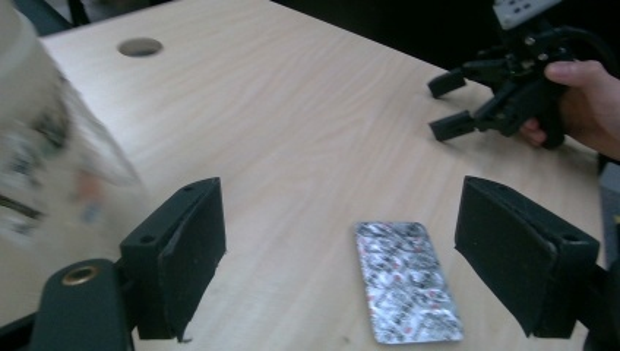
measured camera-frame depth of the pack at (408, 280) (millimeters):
218
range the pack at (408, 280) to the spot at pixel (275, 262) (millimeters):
93
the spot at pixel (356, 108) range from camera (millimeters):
353
